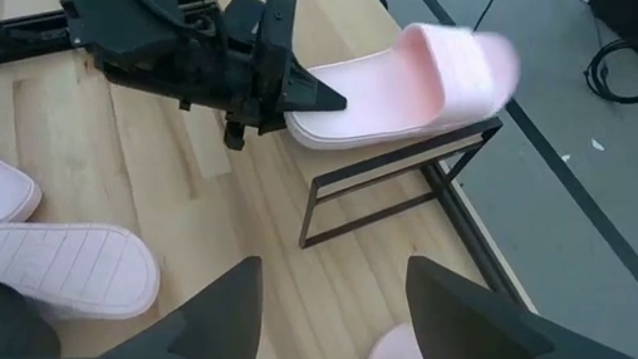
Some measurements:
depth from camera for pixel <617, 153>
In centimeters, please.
178.8
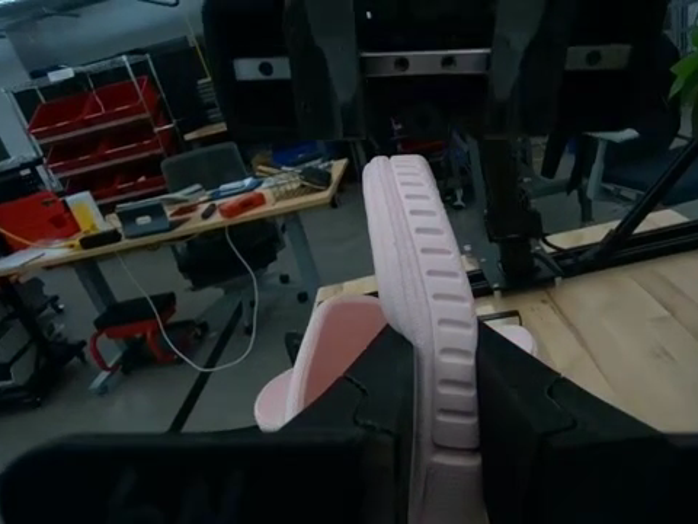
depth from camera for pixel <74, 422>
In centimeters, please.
248.6
